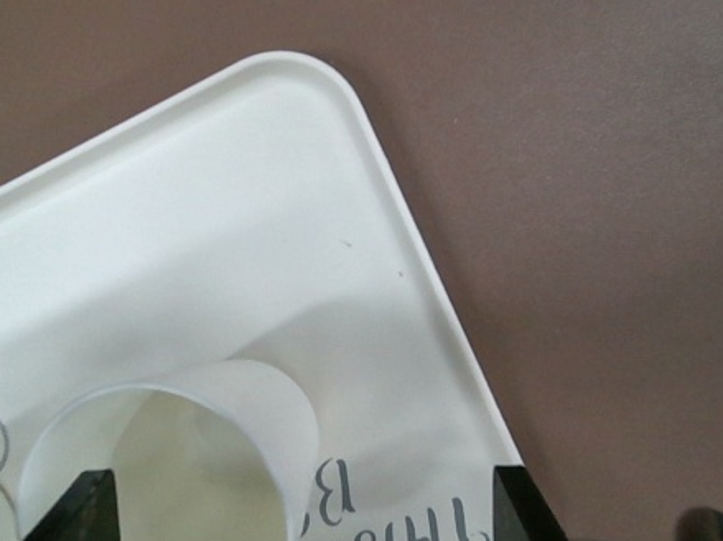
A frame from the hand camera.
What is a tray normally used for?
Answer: A tray is normally used for carrying or serving food and drinks.
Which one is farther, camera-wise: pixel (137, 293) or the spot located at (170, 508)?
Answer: pixel (137, 293)
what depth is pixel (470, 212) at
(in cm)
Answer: 22.9
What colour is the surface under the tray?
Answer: Brown
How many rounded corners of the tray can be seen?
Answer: One rounded corner of the tray can be seen.
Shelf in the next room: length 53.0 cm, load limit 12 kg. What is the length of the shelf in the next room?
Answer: The shelf in the next room is 53.0 cm long.
